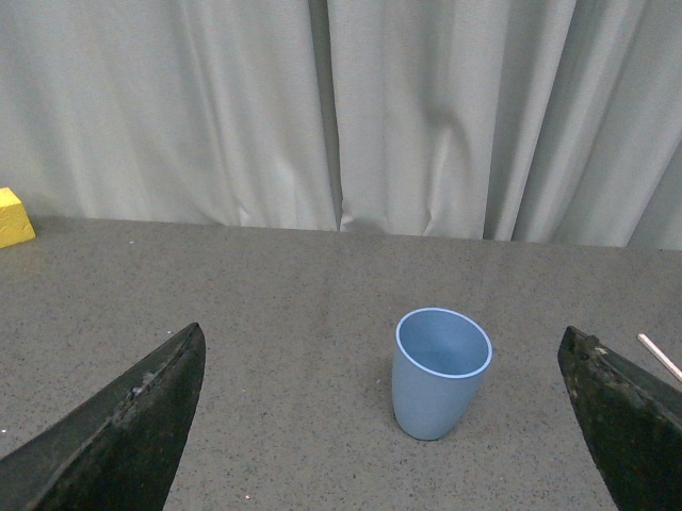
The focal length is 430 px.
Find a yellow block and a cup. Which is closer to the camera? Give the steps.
Yellow block: pixel (19, 224), depth: about 60.5 cm
Cup: pixel (443, 350), depth: about 39.1 cm
Compare the depths: 39.1 < 60.5
Closer: cup
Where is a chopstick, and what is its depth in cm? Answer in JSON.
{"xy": [643, 338], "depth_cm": 52.7}
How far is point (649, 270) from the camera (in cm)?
66.7
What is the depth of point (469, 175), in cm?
62.3
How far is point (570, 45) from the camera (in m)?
0.556
